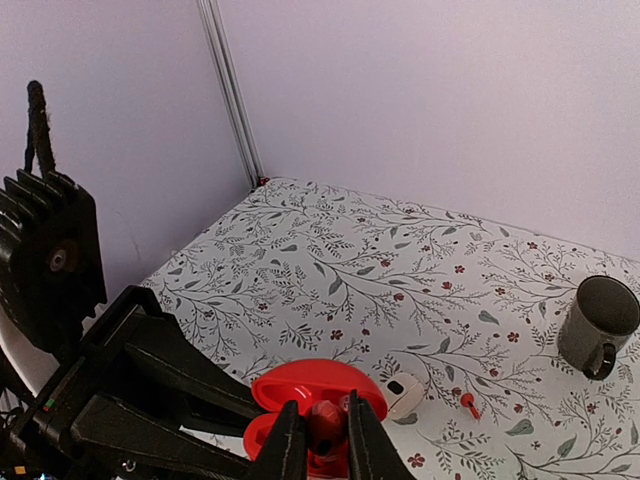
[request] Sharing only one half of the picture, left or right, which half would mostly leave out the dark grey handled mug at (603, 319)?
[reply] left
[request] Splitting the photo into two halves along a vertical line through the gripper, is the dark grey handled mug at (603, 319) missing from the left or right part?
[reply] left
